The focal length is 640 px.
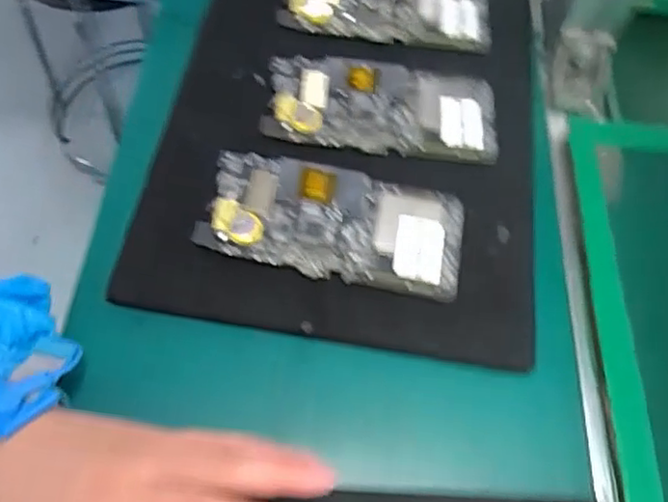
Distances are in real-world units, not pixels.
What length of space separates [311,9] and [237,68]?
7.4 centimetres

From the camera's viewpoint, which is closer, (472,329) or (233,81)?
(472,329)

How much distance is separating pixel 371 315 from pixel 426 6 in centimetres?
25.6

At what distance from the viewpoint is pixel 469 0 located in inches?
19.26

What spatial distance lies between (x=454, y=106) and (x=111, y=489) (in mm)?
316

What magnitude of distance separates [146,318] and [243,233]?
0.075 metres

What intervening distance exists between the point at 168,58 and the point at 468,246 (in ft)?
0.864

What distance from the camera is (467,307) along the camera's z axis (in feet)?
1.254

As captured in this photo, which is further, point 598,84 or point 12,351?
point 598,84

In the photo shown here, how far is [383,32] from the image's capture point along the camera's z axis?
47.7cm

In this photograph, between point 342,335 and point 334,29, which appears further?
point 334,29

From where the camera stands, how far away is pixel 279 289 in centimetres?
37.8

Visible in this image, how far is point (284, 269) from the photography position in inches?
14.94

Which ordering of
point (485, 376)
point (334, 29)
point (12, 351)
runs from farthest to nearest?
point (334, 29) > point (485, 376) > point (12, 351)

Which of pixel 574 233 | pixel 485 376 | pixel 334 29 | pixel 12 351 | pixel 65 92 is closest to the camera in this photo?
pixel 12 351

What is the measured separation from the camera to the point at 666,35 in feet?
1.698

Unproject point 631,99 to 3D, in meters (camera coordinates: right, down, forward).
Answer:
(0.251, -0.127, 0.538)

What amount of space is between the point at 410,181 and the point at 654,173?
16.5 centimetres

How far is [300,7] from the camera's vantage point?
1.551 ft

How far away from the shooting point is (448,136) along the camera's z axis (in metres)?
0.431

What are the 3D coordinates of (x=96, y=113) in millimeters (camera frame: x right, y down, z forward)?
(-463, -269, 1241)

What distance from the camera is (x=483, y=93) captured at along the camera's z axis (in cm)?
45.3

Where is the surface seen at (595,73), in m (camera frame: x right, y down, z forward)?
(0.191, -0.130, 0.466)
